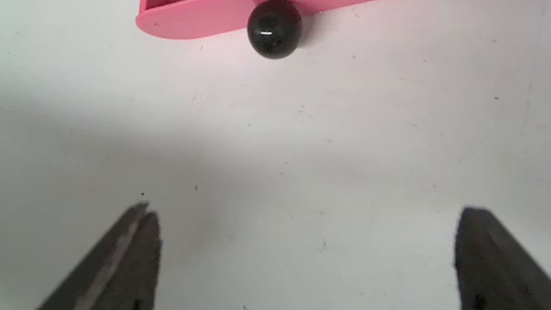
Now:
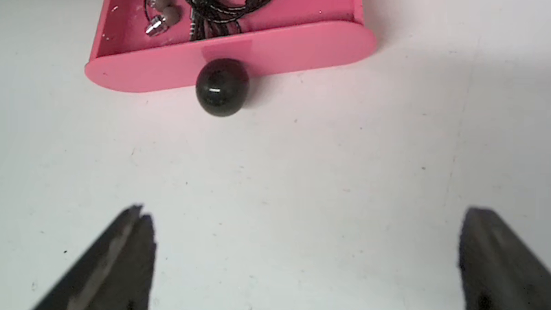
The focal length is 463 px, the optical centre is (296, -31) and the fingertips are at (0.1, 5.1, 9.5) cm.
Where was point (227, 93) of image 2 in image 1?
[280, 35]
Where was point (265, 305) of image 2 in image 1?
[339, 239]
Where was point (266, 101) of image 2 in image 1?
[322, 38]
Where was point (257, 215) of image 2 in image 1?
[322, 153]
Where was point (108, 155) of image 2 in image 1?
[170, 102]
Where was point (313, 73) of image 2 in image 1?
[369, 6]
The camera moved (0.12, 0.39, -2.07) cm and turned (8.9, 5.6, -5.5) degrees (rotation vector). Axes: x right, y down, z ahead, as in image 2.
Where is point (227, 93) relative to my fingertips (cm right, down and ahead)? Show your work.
In image 1: (280, 35)
Lens distortion: small, but non-square pixels can throw off triangulation
Depth ≈ 25.8 cm
Right of the camera ≈ -3.9 cm
Down from the camera ≈ 6.4 cm
From the fingertips = (right, down, depth) − fingertips = (-3.9, 6.4, 25.8) − (0.1, 5.1, 9.5) = (-4.0, 1.3, 16.3) cm
Is that point where the fingertips would close? no
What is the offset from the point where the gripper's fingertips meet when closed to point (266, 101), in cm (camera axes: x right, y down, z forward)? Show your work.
In image 1: (322, 38)
Lens distortion: small, but non-square pixels can throw off triangulation
Depth ≈ 28.1 cm
Right of the camera ≈ -1.8 cm
Down from the camera ≈ 7.4 cm
From the fingertips = (right, down, depth) − fingertips = (-1.8, 7.4, 28.1) − (0.1, 5.1, 9.5) = (-1.9, 2.3, 18.6) cm
Is that point where the fingertips would close? no
